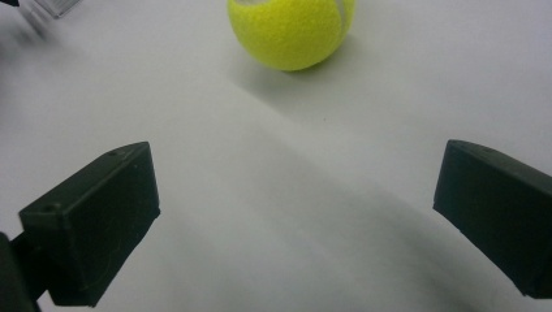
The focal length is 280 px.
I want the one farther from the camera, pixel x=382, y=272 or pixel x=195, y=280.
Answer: pixel x=195, y=280
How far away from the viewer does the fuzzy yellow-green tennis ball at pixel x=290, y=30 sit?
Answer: around 12.9 cm
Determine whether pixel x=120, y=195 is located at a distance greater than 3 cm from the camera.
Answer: yes
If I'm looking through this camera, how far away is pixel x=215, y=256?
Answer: around 13.4 cm
